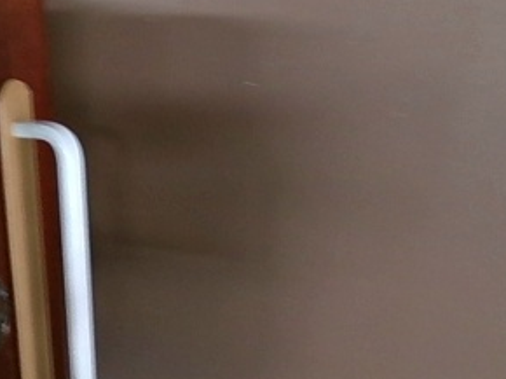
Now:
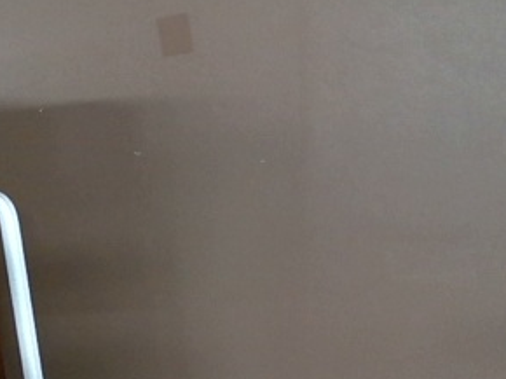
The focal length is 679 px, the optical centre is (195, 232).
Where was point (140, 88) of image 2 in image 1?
[266, 7]
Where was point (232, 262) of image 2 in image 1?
[343, 229]
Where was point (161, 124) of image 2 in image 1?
[284, 54]
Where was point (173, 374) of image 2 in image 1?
[257, 336]
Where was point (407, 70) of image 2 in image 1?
out of view
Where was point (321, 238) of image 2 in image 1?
[457, 220]
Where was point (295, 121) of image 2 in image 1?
[452, 71]
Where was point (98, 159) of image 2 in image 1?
[206, 86]
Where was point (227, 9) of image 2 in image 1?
out of view
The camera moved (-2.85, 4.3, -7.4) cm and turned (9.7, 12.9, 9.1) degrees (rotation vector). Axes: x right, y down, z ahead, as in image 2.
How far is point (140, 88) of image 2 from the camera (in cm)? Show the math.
In image 1: (266, 7)
Lens distortion: small
Corrected for the turn = (266, 7) rotated by (-9.7, -12.9, -9.1) degrees = (87, 132)
Disparity in x = 87 − 140 = -53 px
Pixels from centre = 87 − 195 = -108 px
Depth = (focal length × move right − pixels from centre × move ahead) ÷ disparity = (679 × (-2.85) − (-108) × (-7.4)) ÷ (-53) = (-1935.15 − 799.2) ÷ (-53) = -2734.35 ÷ (-53) = 51.6 cm
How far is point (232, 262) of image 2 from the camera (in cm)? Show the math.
In image 1: (343, 229)
Lens distortion: small
Corrected for the turn = (343, 229) rotated by (-9.7, -12.9, -9.1) degrees = (196, 333)
Disparity in y = 333 − 262 = 71 px
Pixels from centre = 333 − 232 = 101 px
Depth = (focal length × move down − pixels from centre × move ahead) ÷ disparity = (679 × 4.3 − 101 × (-7.4)) ÷ 71 = (2919.7 − (-747.4)) ÷ 71 = 3667.1 ÷ 71 = 51.6 cm
